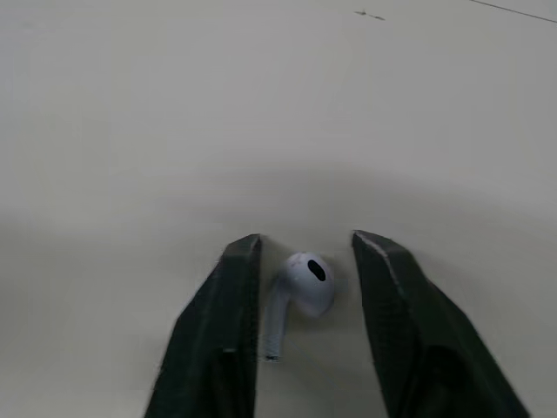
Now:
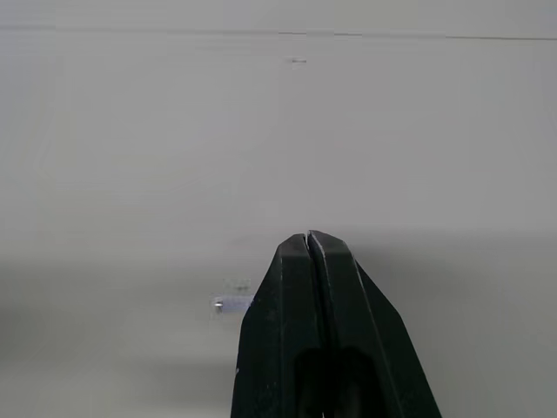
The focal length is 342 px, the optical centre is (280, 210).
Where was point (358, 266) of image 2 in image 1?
on the gripper
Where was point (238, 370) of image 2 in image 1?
on the gripper
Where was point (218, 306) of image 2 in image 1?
moved
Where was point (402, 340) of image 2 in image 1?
on the gripper
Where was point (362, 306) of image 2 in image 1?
on the gripper
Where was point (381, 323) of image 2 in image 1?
on the gripper
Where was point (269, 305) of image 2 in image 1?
on the gripper
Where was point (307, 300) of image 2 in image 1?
on the gripper
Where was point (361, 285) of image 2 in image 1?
on the gripper
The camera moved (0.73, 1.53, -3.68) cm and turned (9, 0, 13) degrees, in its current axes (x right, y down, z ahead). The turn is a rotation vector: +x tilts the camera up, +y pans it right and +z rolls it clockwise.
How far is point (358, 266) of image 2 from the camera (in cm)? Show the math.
Same point in image 1: it moves with the camera, so can't triangulate
Depth by eye ≈ 7.4 cm
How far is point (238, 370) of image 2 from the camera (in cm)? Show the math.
Same point in image 1: it moves with the camera, so can't triangulate
Depth by eye ≈ 5.7 cm
